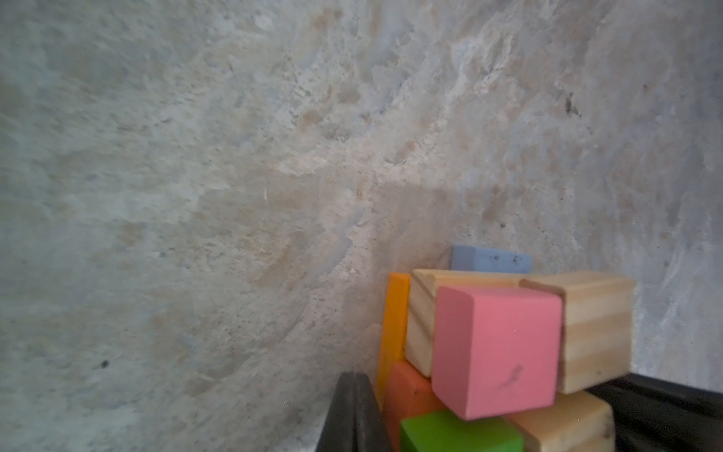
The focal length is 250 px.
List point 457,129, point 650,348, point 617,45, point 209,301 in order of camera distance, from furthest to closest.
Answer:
point 650,348, point 617,45, point 457,129, point 209,301

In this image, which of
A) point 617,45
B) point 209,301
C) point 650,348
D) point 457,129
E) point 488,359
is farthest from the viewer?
point 650,348

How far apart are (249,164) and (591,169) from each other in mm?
176

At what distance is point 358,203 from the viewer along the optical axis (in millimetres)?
99

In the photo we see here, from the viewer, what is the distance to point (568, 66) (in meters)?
0.130

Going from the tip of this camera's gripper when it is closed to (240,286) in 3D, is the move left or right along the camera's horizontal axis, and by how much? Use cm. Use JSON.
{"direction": "left", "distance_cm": 3.7}

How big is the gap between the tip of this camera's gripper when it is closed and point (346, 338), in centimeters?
1.6

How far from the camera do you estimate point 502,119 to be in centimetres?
11.9

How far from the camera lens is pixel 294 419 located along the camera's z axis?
0.308 ft

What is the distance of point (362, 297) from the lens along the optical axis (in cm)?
10.1

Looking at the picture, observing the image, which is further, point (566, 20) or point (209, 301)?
point (566, 20)

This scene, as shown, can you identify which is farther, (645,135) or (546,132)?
(645,135)

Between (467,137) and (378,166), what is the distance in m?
0.046

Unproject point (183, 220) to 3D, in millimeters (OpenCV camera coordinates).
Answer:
(-53, -6, 81)

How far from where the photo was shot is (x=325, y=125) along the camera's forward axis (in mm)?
94

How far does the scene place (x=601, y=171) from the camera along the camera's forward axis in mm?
142

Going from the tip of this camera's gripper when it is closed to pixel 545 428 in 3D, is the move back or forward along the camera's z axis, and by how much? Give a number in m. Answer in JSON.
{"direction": "back", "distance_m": 0.023}

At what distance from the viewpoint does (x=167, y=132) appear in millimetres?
79

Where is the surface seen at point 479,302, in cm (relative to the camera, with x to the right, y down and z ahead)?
(3.2, 1.4, 6.3)

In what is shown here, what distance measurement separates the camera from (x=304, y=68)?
3.58 inches

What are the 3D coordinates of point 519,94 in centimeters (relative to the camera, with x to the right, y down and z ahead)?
(8.1, -6.6, 12.2)

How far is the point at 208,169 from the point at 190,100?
0.021 m

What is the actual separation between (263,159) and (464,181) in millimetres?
86

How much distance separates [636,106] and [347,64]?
0.177 meters

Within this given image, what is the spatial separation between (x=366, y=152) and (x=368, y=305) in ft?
0.186

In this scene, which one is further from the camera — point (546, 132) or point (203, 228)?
point (546, 132)

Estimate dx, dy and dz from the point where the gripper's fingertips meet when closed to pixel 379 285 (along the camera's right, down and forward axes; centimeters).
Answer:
(1.3, -3.4, 0.9)
